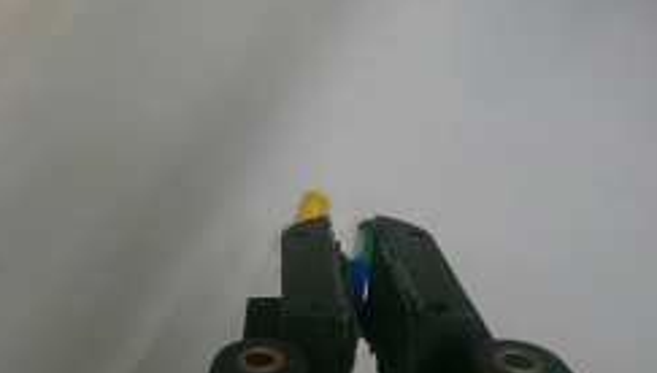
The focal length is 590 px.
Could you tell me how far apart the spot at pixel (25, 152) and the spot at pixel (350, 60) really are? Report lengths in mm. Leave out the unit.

98

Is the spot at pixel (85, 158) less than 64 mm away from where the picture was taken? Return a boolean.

False

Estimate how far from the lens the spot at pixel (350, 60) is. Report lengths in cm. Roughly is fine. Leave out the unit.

19

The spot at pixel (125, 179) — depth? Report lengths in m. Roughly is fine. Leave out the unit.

0.15

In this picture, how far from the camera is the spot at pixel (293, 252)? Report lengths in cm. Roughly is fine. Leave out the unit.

10

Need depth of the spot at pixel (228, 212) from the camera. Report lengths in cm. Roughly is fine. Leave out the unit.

15

